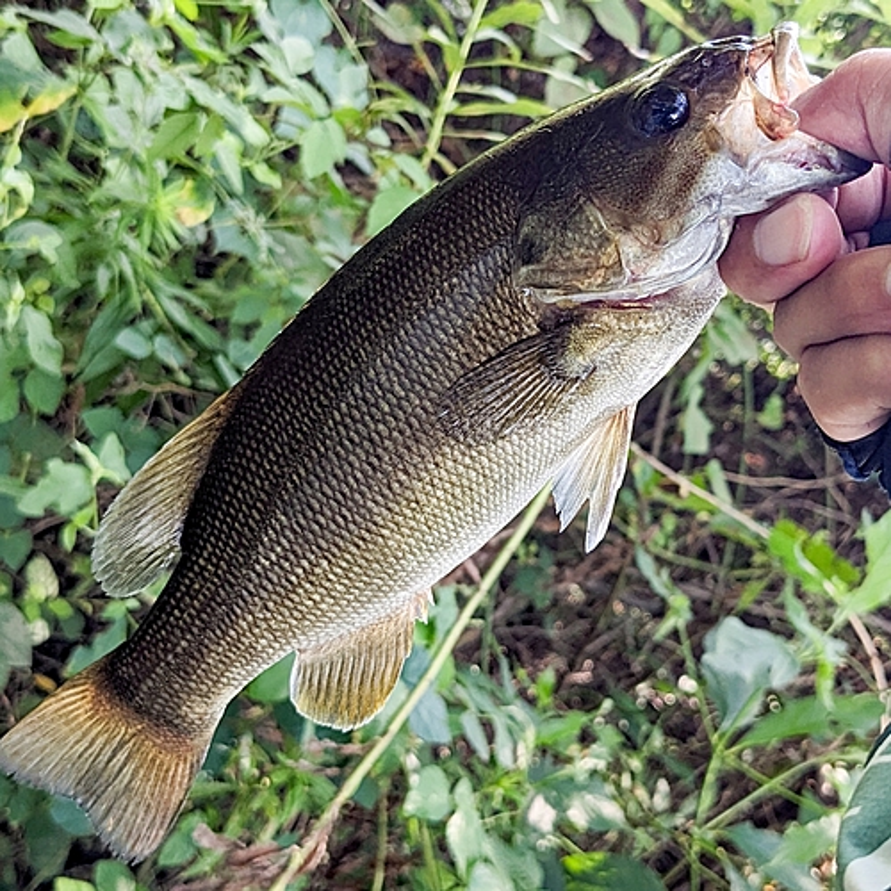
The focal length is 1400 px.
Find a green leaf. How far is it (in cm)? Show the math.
Position in the image: (743, 669)
Endpoints: (731, 726), (754, 628)
Size in pixels = √((754 − 731)² + (726 − 628)²) = 101 px
True size ≈ 3.7 cm
Depth = focal length × true size / size in pixels = 1400 × 3.7 / 101 = 51.3 cm
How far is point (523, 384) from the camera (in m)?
0.378
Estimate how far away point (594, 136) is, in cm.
37.4
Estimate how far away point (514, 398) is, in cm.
37.9
